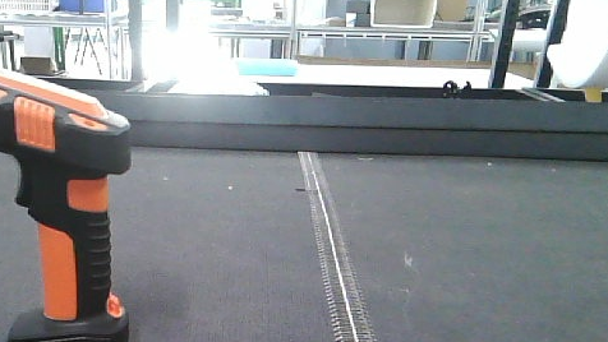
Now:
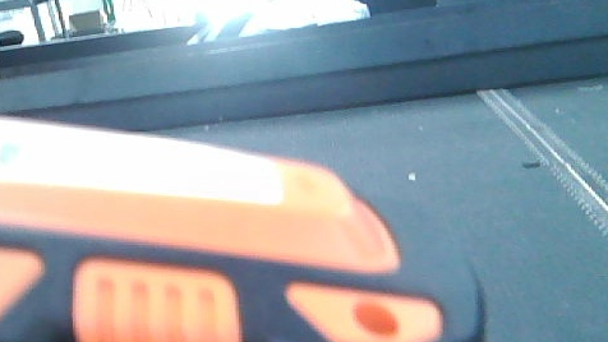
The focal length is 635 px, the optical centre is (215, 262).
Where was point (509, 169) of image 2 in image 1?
[288, 191]
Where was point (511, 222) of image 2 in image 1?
[270, 213]
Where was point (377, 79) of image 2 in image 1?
[234, 133]
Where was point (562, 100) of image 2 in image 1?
[345, 162]
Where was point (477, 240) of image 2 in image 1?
[247, 218]
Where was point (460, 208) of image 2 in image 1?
[248, 204]
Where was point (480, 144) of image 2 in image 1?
[281, 178]
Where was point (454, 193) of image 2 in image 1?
[249, 198]
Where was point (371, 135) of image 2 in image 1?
[218, 165]
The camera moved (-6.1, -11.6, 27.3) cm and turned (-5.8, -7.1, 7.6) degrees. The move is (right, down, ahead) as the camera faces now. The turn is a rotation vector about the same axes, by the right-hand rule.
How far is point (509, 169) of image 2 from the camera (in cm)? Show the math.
In image 1: (288, 191)
Lens distortion: small
Without the rotation = (288, 191) rotated by (5.8, 7.1, -7.6) degrees = (356, 108)
Disparity in x = 356 - 509 = -153 px
Pixels from centre = 356 - 215 = 141 px
Depth = (focal length * move right - pixels from centre * move ahead) / disparity = (635 * (-6.1) - 141 * 27.3) / (-153) = (-3873.5 - 3849.3) / (-153) = -7722.8 / (-153) = 50.5 cm
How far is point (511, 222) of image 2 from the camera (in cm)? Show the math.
In image 1: (270, 213)
Lens distortion: small
Without the rotation = (270, 213) rotated by (5.8, 7.1, -7.6) degrees = (340, 134)
Disparity in x = 340 - 511 = -171 px
Pixels from centre = 340 - 215 = 125 px
Depth = (focal length * move right - pixels from centre * move ahead) / disparity = (635 * (-6.1) - 125 * 27.3) / (-171) = (-3873.5 - 3412.5) / (-171) = -7286 / (-171) = 42.6 cm
